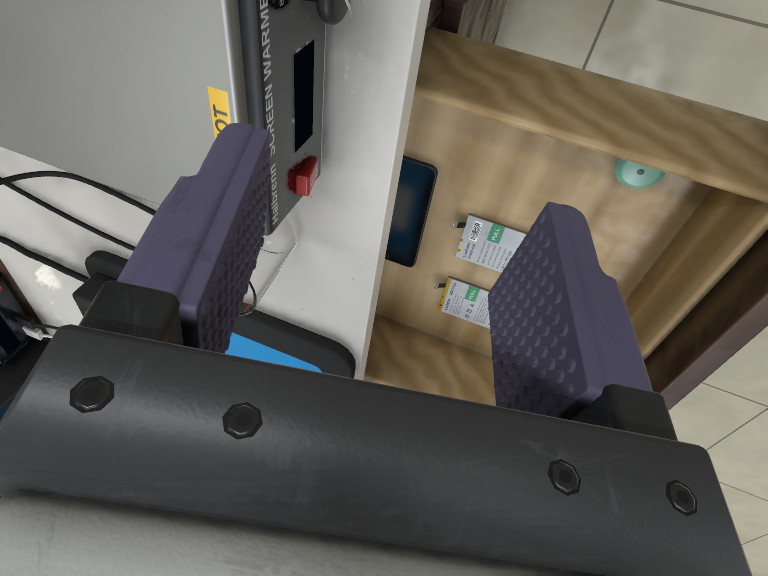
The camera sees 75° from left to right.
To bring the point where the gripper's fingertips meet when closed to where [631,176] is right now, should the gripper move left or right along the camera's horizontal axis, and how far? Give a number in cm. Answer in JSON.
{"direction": "right", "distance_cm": 21.1}

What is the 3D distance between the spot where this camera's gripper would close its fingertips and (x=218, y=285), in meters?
0.055

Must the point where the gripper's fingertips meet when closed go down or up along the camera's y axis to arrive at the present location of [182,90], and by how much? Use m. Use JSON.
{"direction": "up", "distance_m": 0.055}

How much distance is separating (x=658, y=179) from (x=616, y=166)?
36mm

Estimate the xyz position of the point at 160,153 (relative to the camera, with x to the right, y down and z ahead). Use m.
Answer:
(-0.093, -0.056, 0.207)

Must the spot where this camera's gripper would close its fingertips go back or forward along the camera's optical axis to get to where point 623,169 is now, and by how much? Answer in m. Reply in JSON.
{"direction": "forward", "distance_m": 0.296}

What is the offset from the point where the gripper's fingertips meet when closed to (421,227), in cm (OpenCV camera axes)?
(4.0, -5.2, 43.6)

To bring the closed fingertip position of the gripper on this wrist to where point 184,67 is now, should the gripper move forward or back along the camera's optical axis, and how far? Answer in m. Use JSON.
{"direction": "forward", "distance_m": 0.042}

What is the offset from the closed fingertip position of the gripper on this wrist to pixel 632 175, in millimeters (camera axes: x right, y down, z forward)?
(211, -80, 296)

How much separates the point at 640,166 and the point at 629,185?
0.021 m

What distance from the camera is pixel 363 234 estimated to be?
0.296 m

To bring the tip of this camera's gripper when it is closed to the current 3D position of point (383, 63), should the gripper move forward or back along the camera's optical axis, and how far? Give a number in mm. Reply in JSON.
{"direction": "forward", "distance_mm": 89}

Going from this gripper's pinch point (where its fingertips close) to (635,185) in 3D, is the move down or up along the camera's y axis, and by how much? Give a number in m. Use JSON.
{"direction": "up", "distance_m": 0.072}

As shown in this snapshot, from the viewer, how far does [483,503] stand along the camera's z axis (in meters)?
0.062

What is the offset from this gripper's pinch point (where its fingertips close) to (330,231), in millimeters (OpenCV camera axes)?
(-36, -18, 174)

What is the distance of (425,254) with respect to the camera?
0.600 metres

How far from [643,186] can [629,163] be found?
0.087ft

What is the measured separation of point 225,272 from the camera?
94 millimetres

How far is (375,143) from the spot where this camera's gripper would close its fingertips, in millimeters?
131

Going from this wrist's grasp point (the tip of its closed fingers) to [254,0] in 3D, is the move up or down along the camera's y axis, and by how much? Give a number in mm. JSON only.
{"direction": "up", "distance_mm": 74}
